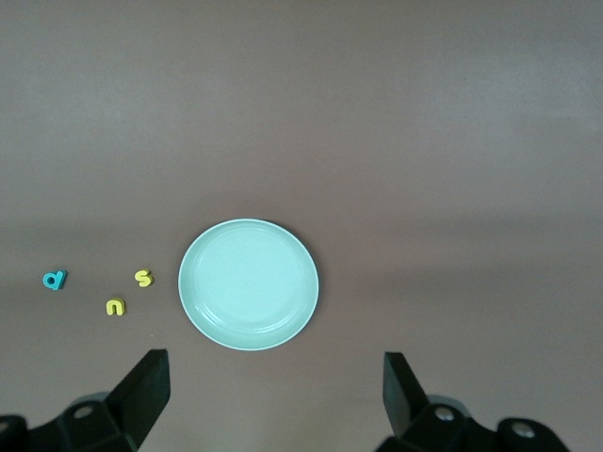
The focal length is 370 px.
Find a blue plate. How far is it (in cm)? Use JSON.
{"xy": [248, 278], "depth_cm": 53.4}
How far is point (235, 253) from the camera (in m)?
0.526
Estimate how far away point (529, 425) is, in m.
0.096
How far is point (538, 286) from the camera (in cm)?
54.1
